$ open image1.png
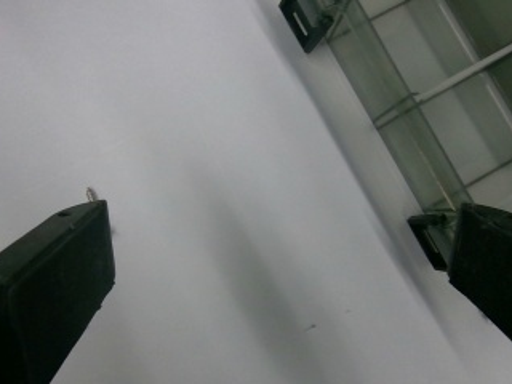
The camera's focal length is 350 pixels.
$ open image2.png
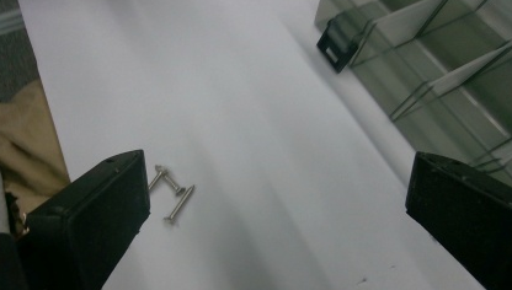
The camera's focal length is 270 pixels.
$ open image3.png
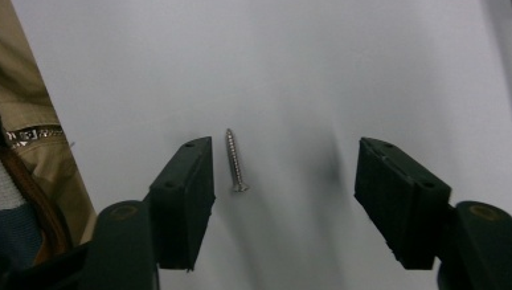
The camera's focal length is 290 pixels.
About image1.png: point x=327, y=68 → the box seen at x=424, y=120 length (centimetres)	6.1
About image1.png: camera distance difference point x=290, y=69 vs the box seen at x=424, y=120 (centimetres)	4.2
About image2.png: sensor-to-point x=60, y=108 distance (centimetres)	17.4
